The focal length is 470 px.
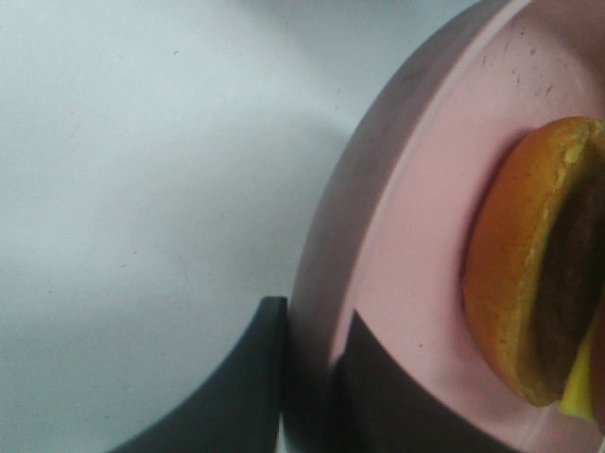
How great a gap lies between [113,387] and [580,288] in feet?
0.66

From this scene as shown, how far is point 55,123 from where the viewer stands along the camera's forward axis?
0.19m

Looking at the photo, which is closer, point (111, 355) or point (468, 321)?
point (468, 321)

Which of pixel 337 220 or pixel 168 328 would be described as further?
pixel 168 328

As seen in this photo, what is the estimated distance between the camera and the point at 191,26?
0.22 meters

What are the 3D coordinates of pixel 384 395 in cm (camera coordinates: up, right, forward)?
(-2.9, 1.3, 7.4)

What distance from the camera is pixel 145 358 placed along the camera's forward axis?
0.23m

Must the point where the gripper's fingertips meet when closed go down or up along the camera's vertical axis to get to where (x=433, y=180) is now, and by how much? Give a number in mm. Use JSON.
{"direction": "up", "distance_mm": 40}

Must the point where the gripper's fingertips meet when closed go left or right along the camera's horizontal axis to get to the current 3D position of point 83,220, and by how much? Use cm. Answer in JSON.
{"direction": "left", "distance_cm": 9.5}

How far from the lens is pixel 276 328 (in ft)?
0.32

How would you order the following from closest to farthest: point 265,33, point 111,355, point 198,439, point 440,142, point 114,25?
point 198,439 → point 440,142 → point 114,25 → point 111,355 → point 265,33

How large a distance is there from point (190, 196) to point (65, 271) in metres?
0.07

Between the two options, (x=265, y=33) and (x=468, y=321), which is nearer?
(x=468, y=321)

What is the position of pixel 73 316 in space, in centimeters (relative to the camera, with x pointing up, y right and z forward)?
(-4.8, -10.1, 20.9)

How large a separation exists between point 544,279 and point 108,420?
0.663 ft

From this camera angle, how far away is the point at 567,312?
5.47 inches

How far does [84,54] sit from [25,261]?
88 millimetres

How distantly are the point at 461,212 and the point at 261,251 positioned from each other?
0.14 meters

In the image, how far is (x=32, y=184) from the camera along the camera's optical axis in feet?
0.62

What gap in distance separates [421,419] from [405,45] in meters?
0.30

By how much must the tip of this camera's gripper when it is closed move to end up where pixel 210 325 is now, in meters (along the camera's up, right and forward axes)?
(-0.033, -0.050, 0.137)

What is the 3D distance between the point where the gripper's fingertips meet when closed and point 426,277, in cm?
5.0

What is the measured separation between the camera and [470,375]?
0.16m

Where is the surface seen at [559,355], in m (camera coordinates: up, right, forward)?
(-0.043, 0.075, 0.139)

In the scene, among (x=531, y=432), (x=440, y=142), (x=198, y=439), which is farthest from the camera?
(x=531, y=432)

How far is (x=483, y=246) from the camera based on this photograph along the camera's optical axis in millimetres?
155

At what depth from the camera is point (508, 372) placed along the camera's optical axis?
14.5 cm
